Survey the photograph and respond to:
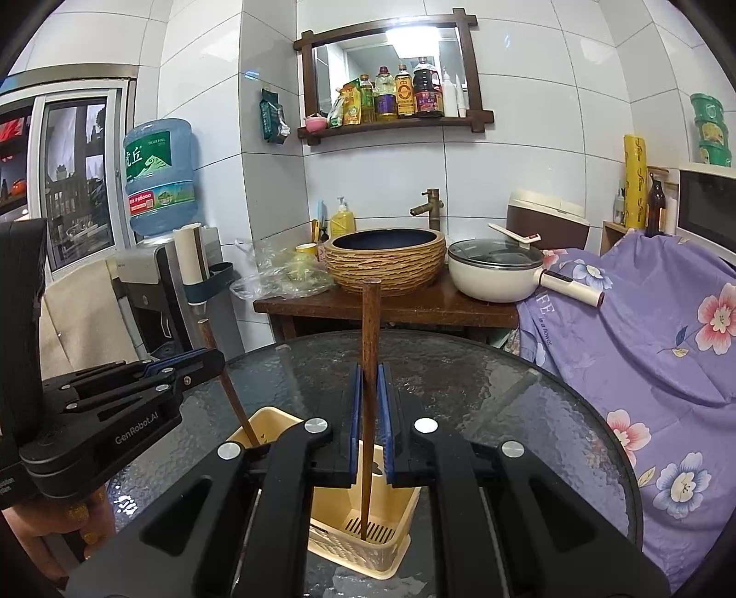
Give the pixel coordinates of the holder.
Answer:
[354,542]

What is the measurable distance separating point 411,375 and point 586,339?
45.5cm

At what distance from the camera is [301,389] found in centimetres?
47.3

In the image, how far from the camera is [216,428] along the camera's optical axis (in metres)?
0.379

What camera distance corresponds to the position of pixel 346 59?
0.894 metres

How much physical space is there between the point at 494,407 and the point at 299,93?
132.6 cm

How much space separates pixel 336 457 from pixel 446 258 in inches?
39.89

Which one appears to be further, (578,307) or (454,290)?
(454,290)

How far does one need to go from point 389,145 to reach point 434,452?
114.0 centimetres

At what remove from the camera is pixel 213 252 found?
88.7 centimetres

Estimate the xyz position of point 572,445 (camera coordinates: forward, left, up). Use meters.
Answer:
(0.279, -0.288, -0.208)

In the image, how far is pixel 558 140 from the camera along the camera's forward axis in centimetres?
79.3

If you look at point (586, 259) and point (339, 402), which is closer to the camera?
point (339, 402)

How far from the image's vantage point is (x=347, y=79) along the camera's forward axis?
93.5cm

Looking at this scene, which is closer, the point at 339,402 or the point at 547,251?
the point at 339,402

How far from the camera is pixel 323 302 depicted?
83.0 centimetres

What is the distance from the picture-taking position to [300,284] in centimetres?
89.7

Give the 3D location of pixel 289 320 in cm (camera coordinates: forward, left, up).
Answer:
(89.0, 25.3, -7.6)
